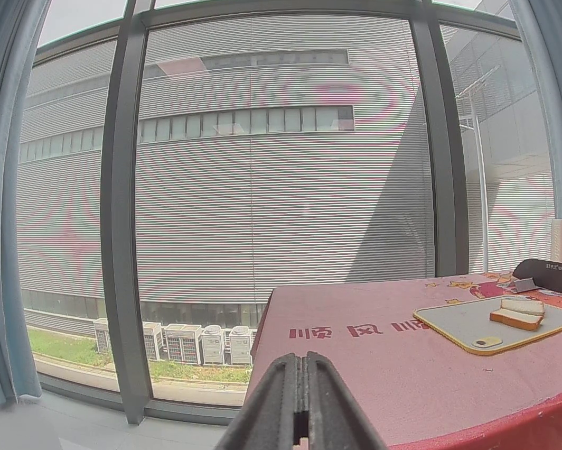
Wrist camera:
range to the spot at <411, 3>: 20 cm.
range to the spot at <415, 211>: 22 cm.
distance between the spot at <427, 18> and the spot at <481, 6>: 12 cm.
